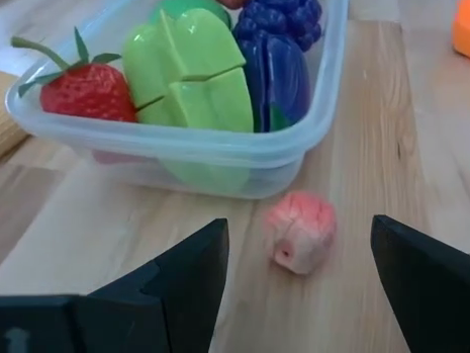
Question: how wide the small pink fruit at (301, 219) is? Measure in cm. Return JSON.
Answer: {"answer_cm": 2.6}

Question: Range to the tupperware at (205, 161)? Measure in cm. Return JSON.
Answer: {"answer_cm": 10.8}

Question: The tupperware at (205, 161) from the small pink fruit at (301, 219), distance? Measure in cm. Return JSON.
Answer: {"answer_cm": 4.0}

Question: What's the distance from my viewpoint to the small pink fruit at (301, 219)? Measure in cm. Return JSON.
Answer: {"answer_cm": 11.7}

